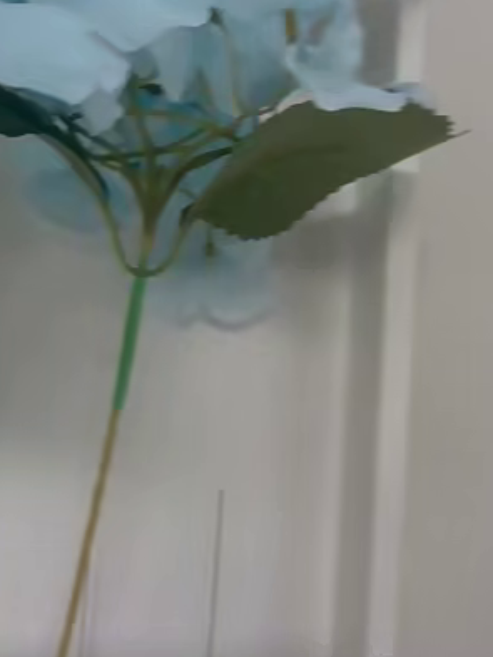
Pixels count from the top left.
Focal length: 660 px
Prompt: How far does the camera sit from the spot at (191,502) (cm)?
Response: 27.6 cm

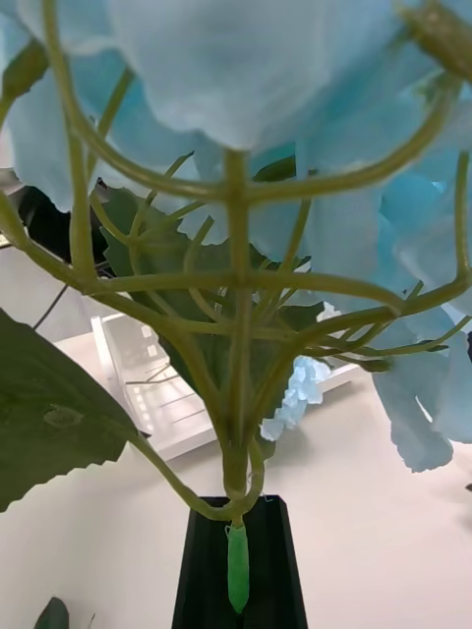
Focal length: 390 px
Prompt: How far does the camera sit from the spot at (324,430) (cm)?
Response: 50.8 cm

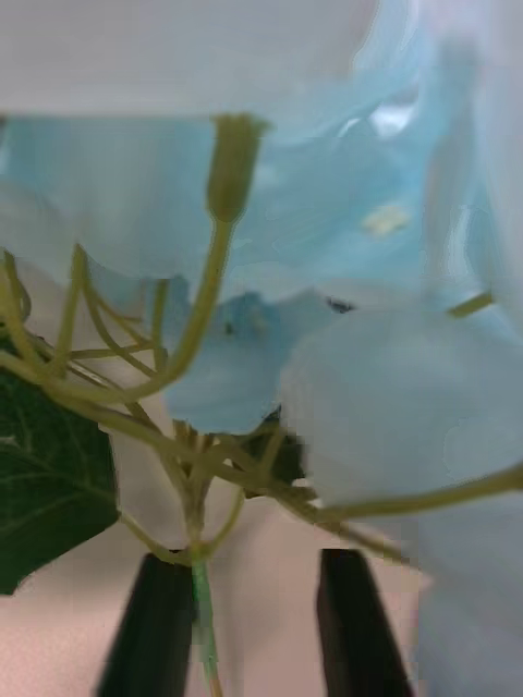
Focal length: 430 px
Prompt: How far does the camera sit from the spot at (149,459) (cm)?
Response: 11.1 cm

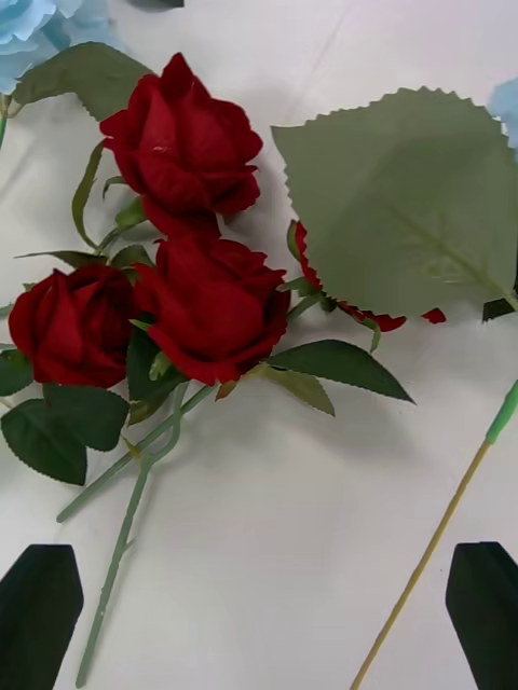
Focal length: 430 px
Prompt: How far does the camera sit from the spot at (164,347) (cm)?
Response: 20.2 cm

